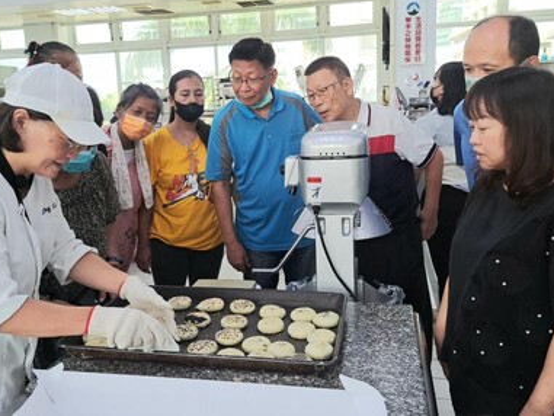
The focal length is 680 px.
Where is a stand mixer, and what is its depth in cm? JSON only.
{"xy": [332, 201], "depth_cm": 176.0}
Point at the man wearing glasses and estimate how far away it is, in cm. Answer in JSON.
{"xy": [387, 182], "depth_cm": 235.8}
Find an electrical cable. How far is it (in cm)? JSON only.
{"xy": [327, 253], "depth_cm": 180.3}
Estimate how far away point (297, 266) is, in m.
2.582
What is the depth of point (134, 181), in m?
2.677
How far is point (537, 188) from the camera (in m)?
1.461
